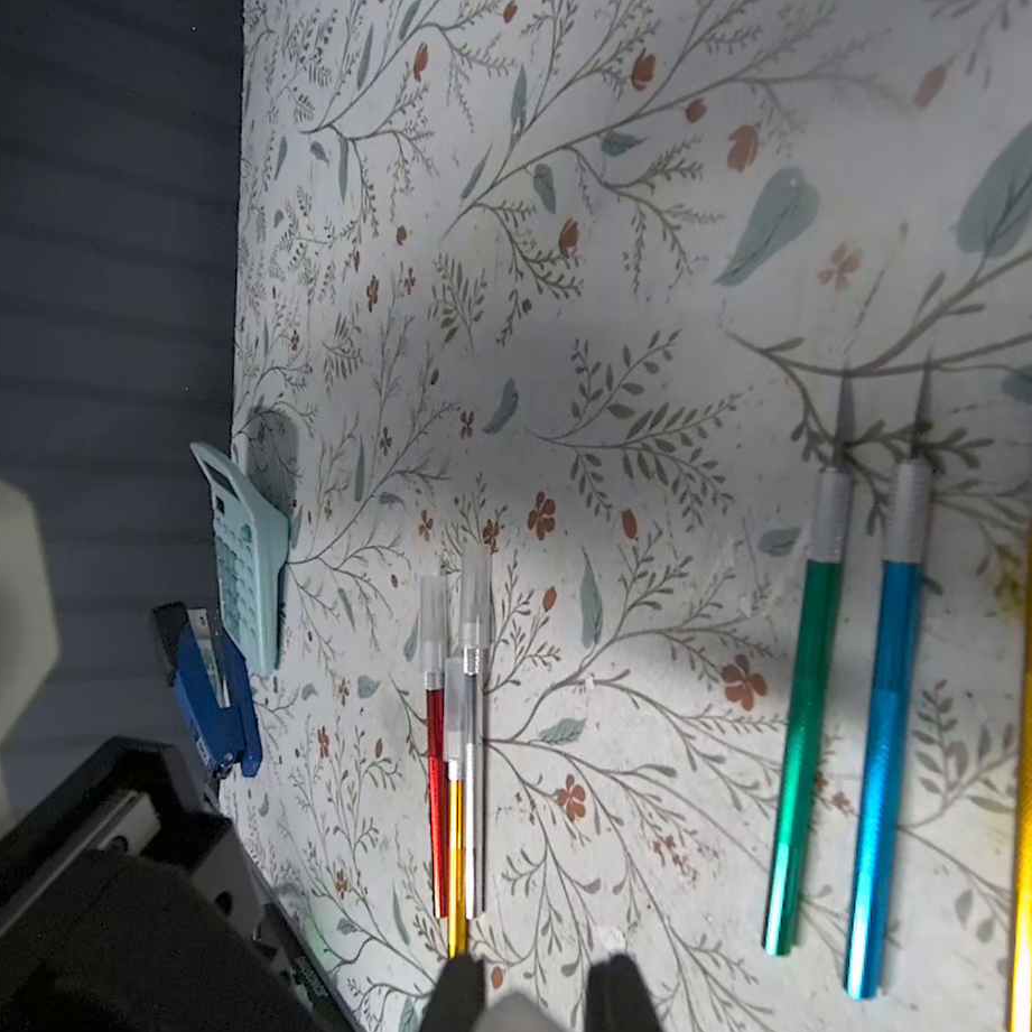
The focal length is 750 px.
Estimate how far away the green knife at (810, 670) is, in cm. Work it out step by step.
Actual size ~ 13.3 cm
Edges: (775, 955), (847, 379)
Apparent size = sqrt((847 - 775)**2 + (955 - 379)**2) = 580 px
Distance = focal length * actual size / apparent size = 750 * 13.3 / 580 = 17.2 cm
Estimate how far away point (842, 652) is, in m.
0.181
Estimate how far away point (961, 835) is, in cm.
15.9
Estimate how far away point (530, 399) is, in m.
0.289
